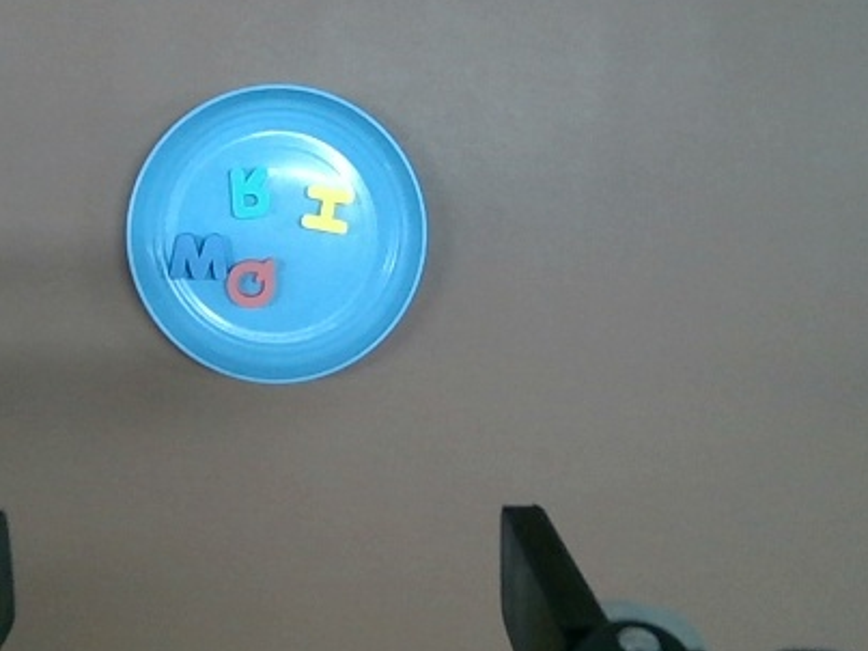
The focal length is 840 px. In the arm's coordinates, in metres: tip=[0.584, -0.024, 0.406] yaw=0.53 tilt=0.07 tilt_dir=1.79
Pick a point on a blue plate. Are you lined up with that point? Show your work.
Blue plate: at (276, 223)
Where the gripper would land: (278, 274)
Error right in the image ~ 0.000 m
Error up in the image ~ 0.035 m
Image right, in the arm's axes = (cos(yaw), sin(yaw)) = (cos(0.53), sin(0.53)) = (0.863, 0.506)
Image up, in the arm's axes = (-sin(yaw), cos(yaw)) = (-0.506, 0.863)
Move = error right * image right + error up * image up = 0.000 * (0.863, 0.506) + 0.035 * (-0.506, 0.863) = (-0.018, 0.030) m
Goal = tip + move = (0.584, -0.024) + (-0.018, 0.030) = (0.566, 0.006) m
Length of the move = sqrt((-0.018)**2 + 0.030**2) = 0.035 m
Lined up (within 0.02 m)? 0.035 >= 0.02, so no
